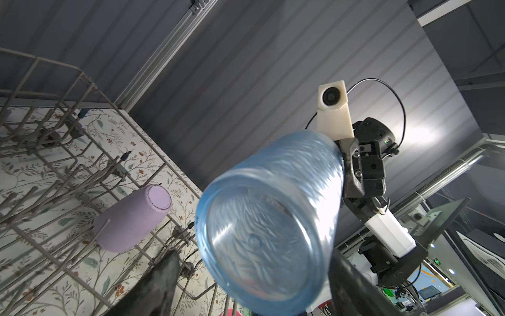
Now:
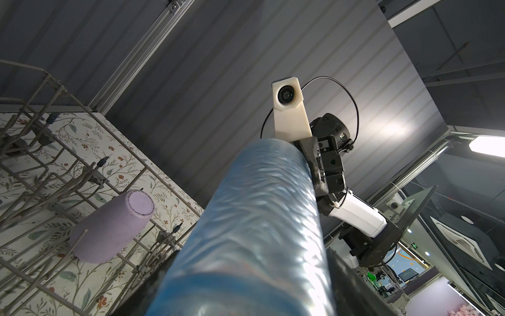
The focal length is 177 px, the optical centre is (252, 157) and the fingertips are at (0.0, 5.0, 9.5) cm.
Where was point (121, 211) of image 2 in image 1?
[140, 204]
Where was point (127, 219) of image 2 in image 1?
[146, 212]
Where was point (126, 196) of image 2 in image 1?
[146, 189]
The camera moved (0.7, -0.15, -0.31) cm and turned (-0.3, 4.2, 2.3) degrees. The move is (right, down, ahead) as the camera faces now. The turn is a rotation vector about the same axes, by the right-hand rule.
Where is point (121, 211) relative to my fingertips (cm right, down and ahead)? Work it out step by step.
In image 1: (140, 204)
Lens distortion: small
Corrected for the turn = (140, 204) rotated by (0.3, -4.2, -2.3) degrees = (123, 210)
Shift in x = 123 - 121 = 2 px, too small to triangulate
Estimated depth ≈ 26.7 cm
Right of the camera ≈ -19.9 cm
Down from the camera ≈ 7.7 cm
From the fingertips = (right, down, depth) - fingertips = (-19.9, 7.7, 26.7) - (0.0, 5.0, 9.5) = (-19.9, 2.7, 17.2) cm
Would closing now pinch that exact spot? no
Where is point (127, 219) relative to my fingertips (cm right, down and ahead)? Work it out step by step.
In image 1: (146, 212)
Lens distortion: small
Corrected for the turn = (146, 212) rotated by (0.3, -4.2, -2.3) degrees = (130, 218)
Shift in x = 130 - 127 = 3 px, too small to triangulate
Estimated depth ≈ 26.8 cm
Right of the camera ≈ -19.0 cm
Down from the camera ≈ 8.8 cm
From the fingertips = (right, down, depth) - fingertips = (-19.0, 8.8, 26.8) - (0.0, 5.0, 9.5) = (-19.0, 3.8, 17.3) cm
Would closing now pinch that exact spot? no
